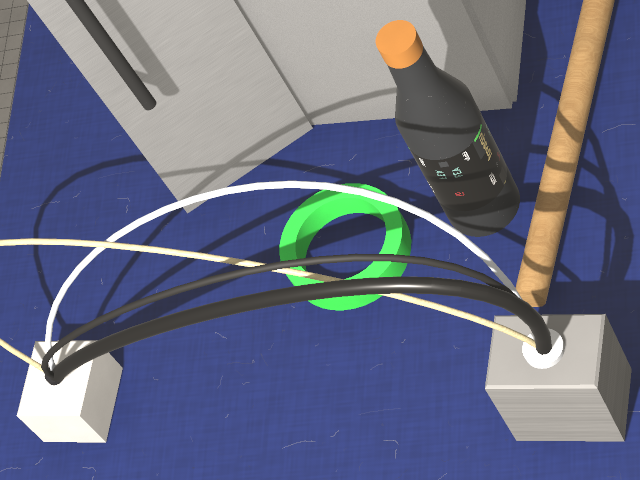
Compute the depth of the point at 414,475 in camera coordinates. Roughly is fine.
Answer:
157 cm
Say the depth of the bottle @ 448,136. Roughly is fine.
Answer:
154 cm
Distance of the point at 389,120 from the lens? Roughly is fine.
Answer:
174 cm
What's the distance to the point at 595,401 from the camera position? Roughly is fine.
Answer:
147 cm
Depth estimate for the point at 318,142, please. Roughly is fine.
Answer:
176 cm
